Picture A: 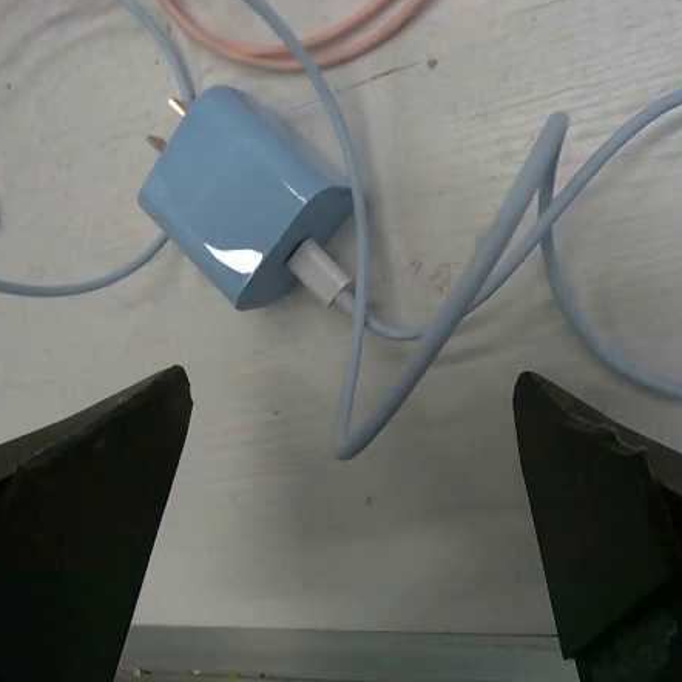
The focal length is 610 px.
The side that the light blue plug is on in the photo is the left.
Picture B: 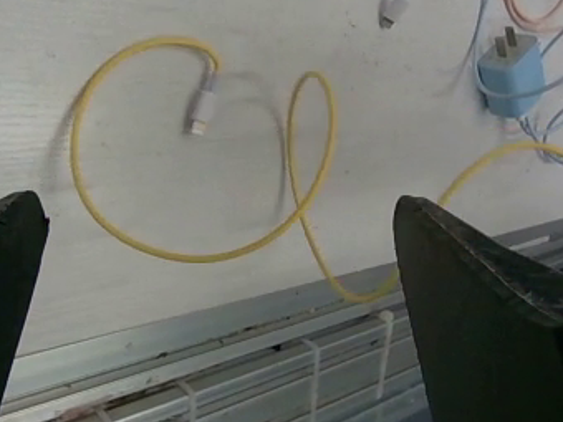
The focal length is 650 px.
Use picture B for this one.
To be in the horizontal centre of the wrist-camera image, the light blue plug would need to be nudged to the left.
